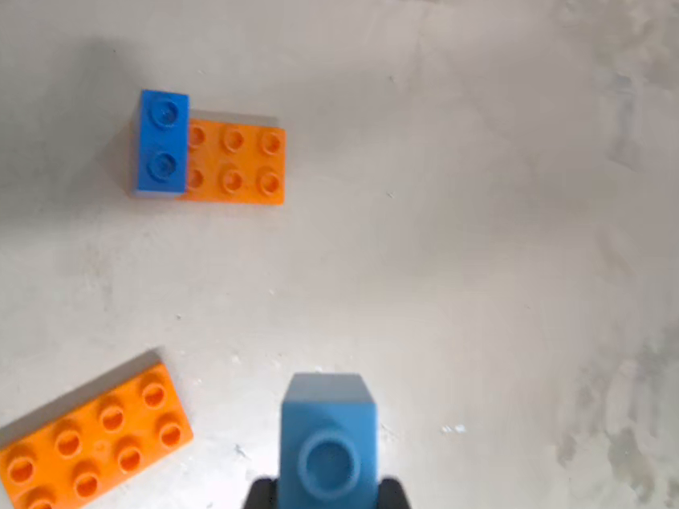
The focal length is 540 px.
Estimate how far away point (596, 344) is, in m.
0.318
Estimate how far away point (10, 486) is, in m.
0.191
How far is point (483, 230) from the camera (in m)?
0.289
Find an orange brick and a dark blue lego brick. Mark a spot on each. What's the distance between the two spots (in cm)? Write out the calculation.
Orange brick: pixel (111, 436), depth ~ 20.5 cm
Dark blue lego brick: pixel (164, 108), depth ~ 19.0 cm
Difference in the image plane ~ 11.7 cm
Depth difference = 20.5 - 19.0 = 1.5 cm
Straight-line distance = sqrt(difference in the image plane**2 + depth difference**2) = sqrt(11.7**2 + 1.5**2) = 11.8 cm
